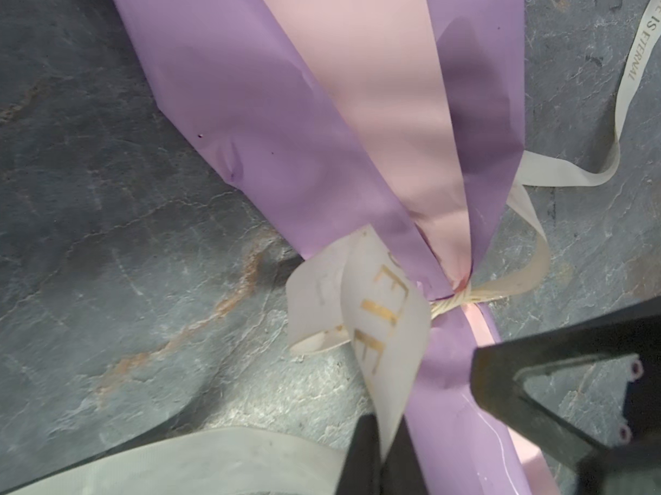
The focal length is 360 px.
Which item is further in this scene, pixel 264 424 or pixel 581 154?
pixel 581 154

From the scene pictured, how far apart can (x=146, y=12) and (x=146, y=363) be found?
132 millimetres

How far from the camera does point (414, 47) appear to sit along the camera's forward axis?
0.439 feet

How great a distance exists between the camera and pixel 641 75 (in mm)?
323

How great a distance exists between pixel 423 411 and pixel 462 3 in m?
0.17

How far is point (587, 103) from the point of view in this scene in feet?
0.96

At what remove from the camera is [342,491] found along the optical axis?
0.07 m

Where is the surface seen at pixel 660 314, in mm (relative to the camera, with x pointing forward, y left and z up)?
(99, -98, -19)

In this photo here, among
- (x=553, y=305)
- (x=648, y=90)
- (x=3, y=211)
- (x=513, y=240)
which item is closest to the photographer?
(x=3, y=211)

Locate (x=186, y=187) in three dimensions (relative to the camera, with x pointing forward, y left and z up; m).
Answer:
(0.176, 0.065, 0.026)

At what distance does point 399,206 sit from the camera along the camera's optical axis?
6.01 inches

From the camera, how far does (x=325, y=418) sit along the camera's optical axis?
21.2 cm

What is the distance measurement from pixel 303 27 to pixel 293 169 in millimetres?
48

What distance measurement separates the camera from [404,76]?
0.14 m

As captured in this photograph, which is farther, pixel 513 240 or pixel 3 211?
pixel 513 240

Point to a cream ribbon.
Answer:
(387, 336)

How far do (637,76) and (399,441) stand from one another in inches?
16.77

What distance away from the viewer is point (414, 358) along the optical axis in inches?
3.49
